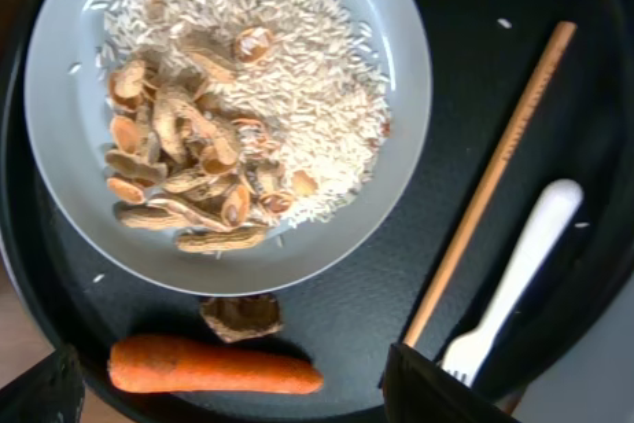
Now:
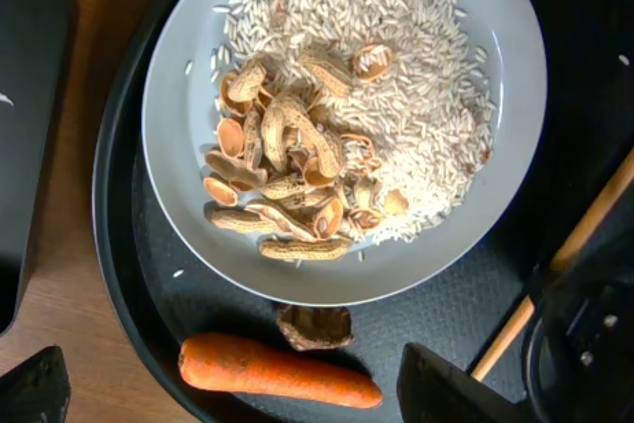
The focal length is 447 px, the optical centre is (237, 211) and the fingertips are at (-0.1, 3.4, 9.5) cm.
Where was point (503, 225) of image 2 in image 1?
[410, 195]
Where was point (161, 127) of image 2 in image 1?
[53, 132]
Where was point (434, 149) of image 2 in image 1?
[332, 126]
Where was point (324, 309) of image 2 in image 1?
[250, 298]
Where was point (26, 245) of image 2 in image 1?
out of view
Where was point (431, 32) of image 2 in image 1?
[312, 10]
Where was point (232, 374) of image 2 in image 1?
[161, 373]
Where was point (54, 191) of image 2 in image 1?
out of view
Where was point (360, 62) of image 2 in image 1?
[241, 46]
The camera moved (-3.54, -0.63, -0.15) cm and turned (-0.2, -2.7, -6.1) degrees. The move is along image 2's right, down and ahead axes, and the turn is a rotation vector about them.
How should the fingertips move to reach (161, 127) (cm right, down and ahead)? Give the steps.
Same point in image 1: (53, 132)
Lens distortion: small
Corrected for the turn = (53, 132) rotated by (0.2, 2.7, 6.1) degrees = (86, 114)
Disparity in x = 86 - 161 = -75 px
Pixels from centre = 86 - 237 = -151 px
Depth = (focal length × move right - pixels from centre × move ahead) / disparity = (447 × (-3.54) - (-151) × (-0.15)) / (-75) = (-1582.38 - 22.65) / (-75) = -1605.03 / (-75) = 21.4 cm
Right of the camera = (x - centre x) × depth / focal length = (161 - 237) × 21.4 / 447 = -3.6 cm
Down from the camera = (y - centre y) × depth / focal length = (127 - 211) × 21.4 / 447 = -4.0 cm
From the fingertips = (right, down, depth) - fingertips = (-3.6, -4.0, 21.4) - (-0.1, 3.4, 9.5) = (-3.5, -7.4, 11.9) cm
If I closed now, would that point be between the fingertips? no
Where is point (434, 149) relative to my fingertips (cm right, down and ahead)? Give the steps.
Same point in image 1: (332, 126)
Lens distortion: small
Corrected for the turn = (332, 126) rotated by (0.2, 2.7, 6.1) degrees = (363, 135)
Disparity in x = 363 - 434 = -71 px
Pixels from centre = 363 - 237 = 126 px
Depth = (focal length × move right - pixels from centre × move ahead) / disparity = (447 × (-3.54) - 126 × (-0.15)) / (-71) = (-1582.38 - (-18.9)) / (-71) = -1563.48 / (-71) = 22.0 cm
Right of the camera = (x - centre x) × depth / focal length = (434 - 237) × 22.0 / 447 = 9.7 cm
Down from the camera = (y - centre y) × depth / focal length = (149 - 211) × 22.0 / 447 = -3.1 cm
From the fingertips = (right, down, depth) - fingertips = (9.7, -3.1, 22.0) - (-0.1, 3.4, 9.5) = (9.8, -6.5, 12.5) cm
If I closed now, would that point be between the fingertips? no
